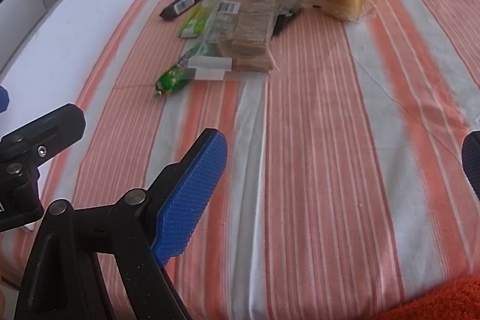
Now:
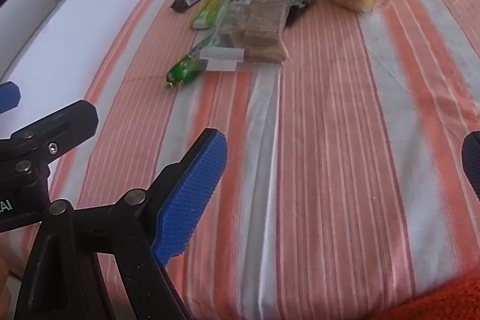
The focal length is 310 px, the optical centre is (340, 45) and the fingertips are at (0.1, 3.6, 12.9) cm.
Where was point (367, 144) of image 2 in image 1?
[353, 151]
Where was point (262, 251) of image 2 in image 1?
[251, 258]
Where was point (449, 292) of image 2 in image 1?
[437, 296]
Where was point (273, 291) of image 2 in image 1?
[263, 298]
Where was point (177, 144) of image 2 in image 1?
[166, 151]
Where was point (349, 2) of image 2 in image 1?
[336, 11]
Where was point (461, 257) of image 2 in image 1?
[448, 261]
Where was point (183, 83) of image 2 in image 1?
[171, 92]
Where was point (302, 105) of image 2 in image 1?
[289, 113]
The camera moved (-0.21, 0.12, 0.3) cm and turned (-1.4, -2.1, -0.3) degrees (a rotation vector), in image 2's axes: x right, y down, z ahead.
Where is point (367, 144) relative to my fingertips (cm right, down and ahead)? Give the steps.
Same point in image 1: (353, 151)
Lens distortion: small
With the camera's turn undone = (353, 151) rotated by (1.4, 2.1, 0.3) degrees = (364, 143)
Shift in x = 364 − 367 = -3 px, too small to triangulate
Estimated depth ≈ 22.0 cm
Right of the camera ≈ 2.0 cm
Down from the camera ≈ 7.3 cm
Offset = (right, down, depth) − fingertips = (2.0, 7.3, 22.0) − (0.1, 3.6, 12.9) = (1.9, 3.7, 9.1) cm
If I closed now, would that point be between the fingertips? no
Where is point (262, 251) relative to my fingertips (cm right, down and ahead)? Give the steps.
Same point in image 1: (251, 258)
Lens distortion: too large to triangulate
Estimated depth ≈ 15.9 cm
Right of the camera ≈ -4.9 cm
Down from the camera ≈ 12.9 cm
Offset = (right, down, depth) − fingertips = (-4.9, 12.9, 15.9) − (0.1, 3.6, 12.9) = (-5.0, 9.3, 3.0) cm
If I closed now, would that point be between the fingertips? no
